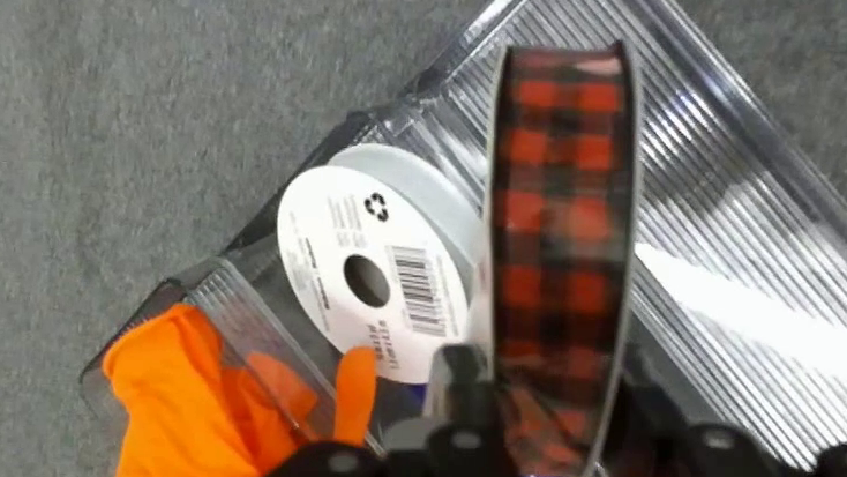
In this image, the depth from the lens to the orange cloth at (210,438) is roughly 25.7 cm.
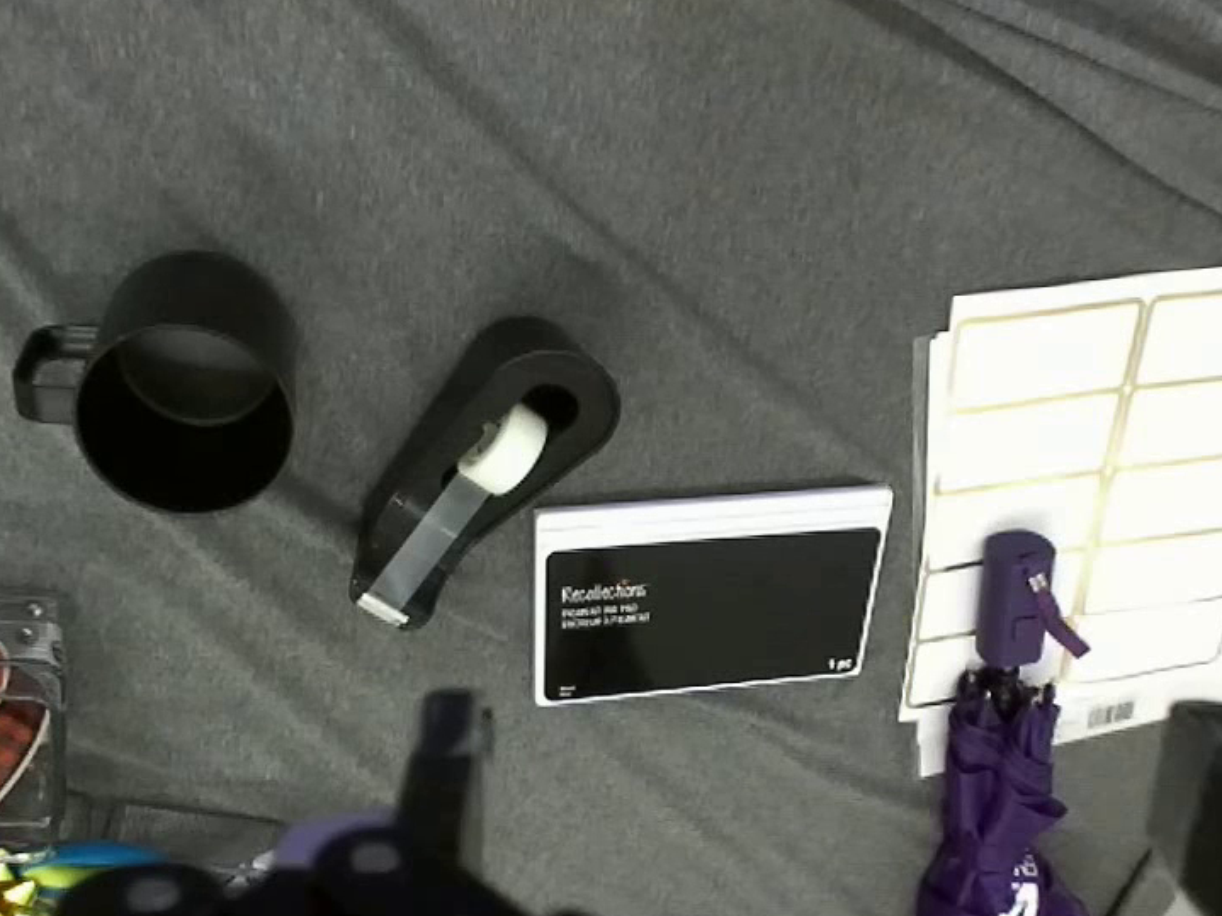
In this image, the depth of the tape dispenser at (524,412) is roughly 58.2 cm.
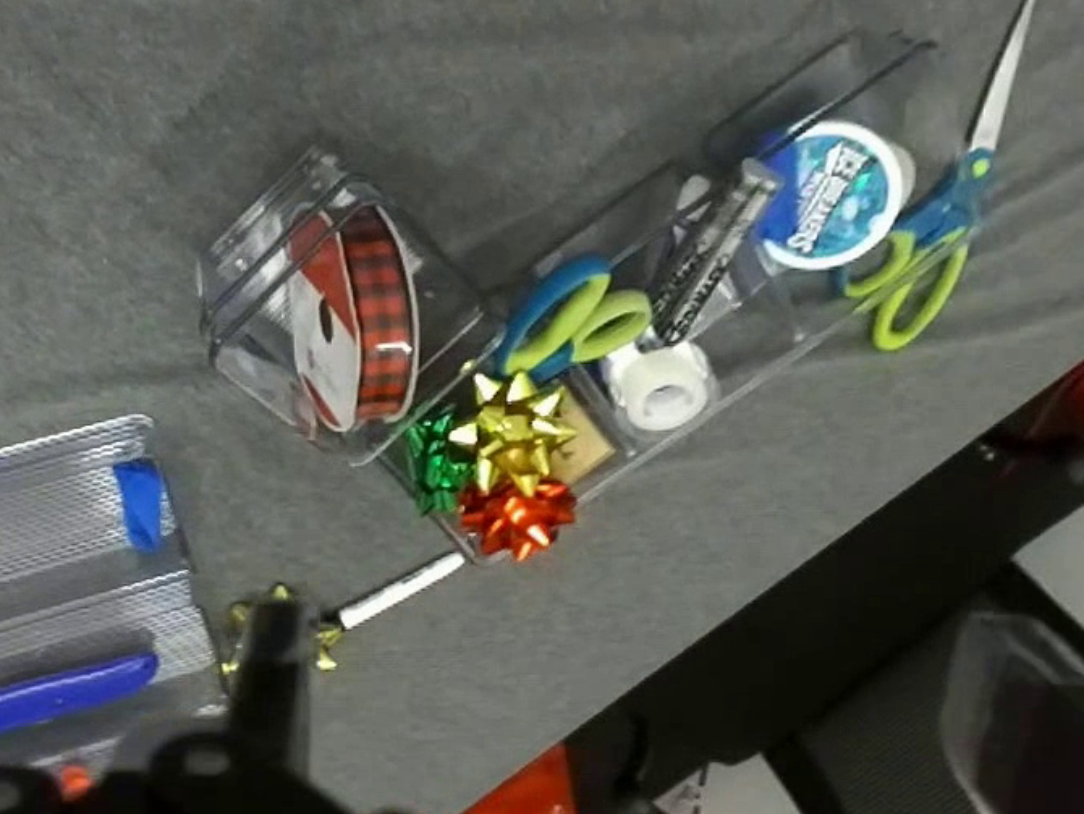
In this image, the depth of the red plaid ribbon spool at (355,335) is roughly 48.7 cm.
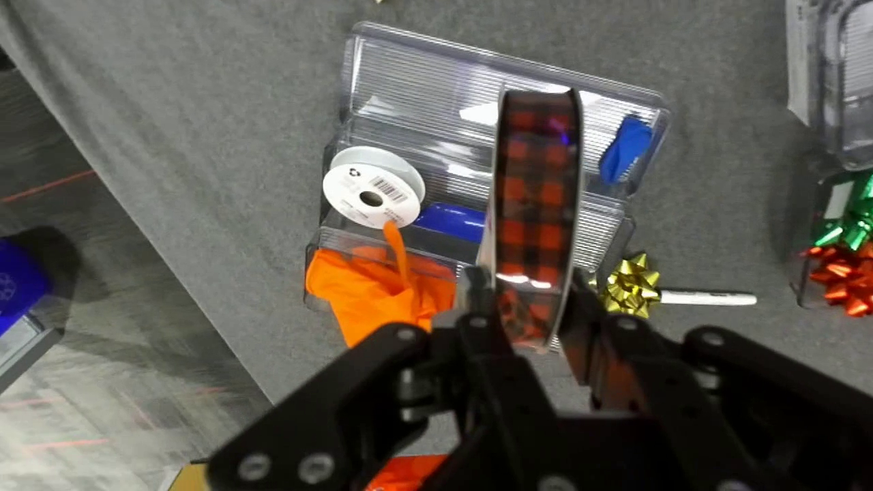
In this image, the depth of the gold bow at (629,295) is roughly 47.5 cm.
